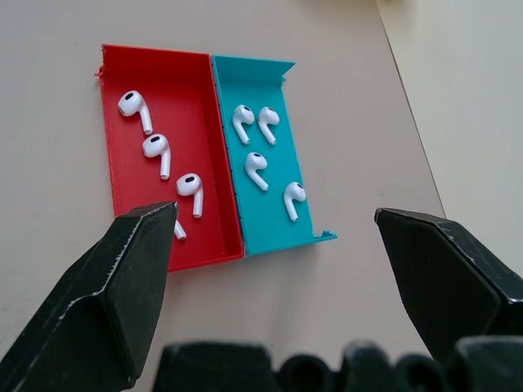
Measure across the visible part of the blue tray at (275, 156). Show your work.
True size ≈ 14.9 cm
Edges: (258, 58), (291, 247)
Size in the image = √((291 − 258)² + (247 − 58)²) = 192 px
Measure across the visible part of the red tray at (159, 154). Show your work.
True size ≈ 7.7 cm
Edges: (109, 163), (224, 143)
Size in the image = √((224 − 109)² + (163 − 143)²) = 117 px
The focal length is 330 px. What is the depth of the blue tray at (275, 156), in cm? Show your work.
Distance from the camera = focal length × true size ÷ size in the image = 330 × 14.9 ÷ 192 = 25.6 cm
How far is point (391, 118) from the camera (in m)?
0.330
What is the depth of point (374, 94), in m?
0.330
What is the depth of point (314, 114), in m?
0.291
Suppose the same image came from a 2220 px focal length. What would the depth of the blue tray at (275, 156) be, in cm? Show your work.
Distance from the camera = focal length × true size ÷ size in the image = 2220 × 14.9 ÷ 192 = 172.3 cm
